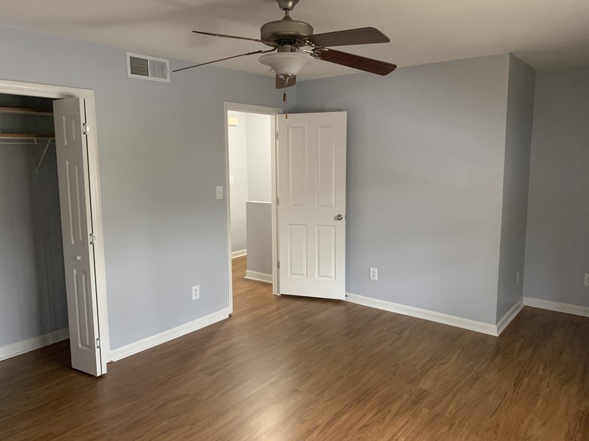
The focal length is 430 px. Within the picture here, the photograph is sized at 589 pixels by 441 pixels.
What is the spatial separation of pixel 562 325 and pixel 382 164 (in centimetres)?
230

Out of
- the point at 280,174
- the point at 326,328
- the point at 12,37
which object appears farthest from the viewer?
the point at 280,174

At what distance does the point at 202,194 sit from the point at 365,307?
6.92 ft

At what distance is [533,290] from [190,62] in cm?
416

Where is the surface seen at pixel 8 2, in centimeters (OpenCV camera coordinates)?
(-154, -118, 233)

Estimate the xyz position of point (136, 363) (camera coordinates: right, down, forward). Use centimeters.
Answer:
(-126, 114, 343)

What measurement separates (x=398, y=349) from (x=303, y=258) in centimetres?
162

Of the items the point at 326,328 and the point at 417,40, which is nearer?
the point at 417,40

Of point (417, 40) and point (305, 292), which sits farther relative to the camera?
point (305, 292)

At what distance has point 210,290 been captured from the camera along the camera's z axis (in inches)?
166

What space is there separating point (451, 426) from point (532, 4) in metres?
2.51

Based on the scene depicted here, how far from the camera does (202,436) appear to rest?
2525 millimetres

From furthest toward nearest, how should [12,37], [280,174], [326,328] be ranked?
[280,174] → [326,328] → [12,37]

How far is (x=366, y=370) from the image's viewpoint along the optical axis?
10.8 feet

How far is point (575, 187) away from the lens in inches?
168

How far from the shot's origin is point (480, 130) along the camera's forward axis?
3.80 meters

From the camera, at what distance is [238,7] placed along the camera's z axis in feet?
7.99

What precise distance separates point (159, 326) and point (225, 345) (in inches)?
23.8

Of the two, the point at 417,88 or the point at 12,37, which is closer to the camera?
the point at 12,37

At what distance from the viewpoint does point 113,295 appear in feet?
11.2

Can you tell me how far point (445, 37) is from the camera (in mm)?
3094

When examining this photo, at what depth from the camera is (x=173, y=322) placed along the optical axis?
3.91 m

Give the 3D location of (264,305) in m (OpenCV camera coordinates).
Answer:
(-0.33, 0.94, 4.73)
